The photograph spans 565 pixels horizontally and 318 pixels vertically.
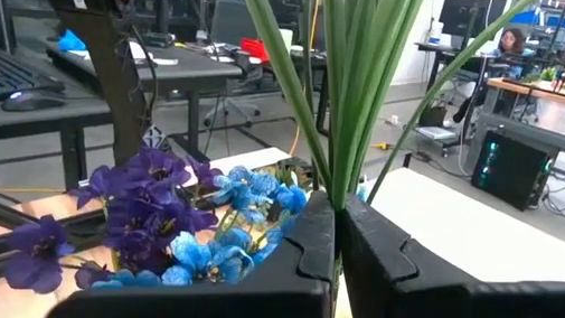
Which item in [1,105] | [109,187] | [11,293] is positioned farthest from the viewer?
[1,105]

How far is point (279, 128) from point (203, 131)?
2.457ft

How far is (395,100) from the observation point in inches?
184.28

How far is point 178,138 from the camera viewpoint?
9.800ft

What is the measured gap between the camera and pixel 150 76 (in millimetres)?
1019

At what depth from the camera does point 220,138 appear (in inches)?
126.13

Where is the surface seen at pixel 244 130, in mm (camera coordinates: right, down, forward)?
(-349, -271, 3427)

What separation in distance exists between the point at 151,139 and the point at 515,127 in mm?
2998

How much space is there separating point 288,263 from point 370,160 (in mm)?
3157

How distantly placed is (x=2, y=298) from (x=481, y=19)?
11.766 ft

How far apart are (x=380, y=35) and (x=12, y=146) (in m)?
3.180

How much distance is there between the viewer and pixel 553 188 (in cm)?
285.2

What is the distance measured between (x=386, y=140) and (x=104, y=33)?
3.384 metres

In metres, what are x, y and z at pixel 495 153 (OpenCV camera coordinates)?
(1.703, -0.039, 2.777)

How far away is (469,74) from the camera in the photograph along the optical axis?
129.93 inches

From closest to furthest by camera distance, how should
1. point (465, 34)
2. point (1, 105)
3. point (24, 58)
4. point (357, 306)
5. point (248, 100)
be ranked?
1. point (357, 306)
2. point (1, 105)
3. point (24, 58)
4. point (465, 34)
5. point (248, 100)

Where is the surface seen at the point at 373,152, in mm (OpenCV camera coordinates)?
(836, -58, 3279)

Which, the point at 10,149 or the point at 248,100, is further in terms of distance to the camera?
the point at 248,100

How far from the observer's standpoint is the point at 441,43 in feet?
11.263

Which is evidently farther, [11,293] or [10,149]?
[10,149]

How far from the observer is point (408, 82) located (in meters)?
4.577

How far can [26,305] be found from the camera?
479mm

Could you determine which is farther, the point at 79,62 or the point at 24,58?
the point at 24,58
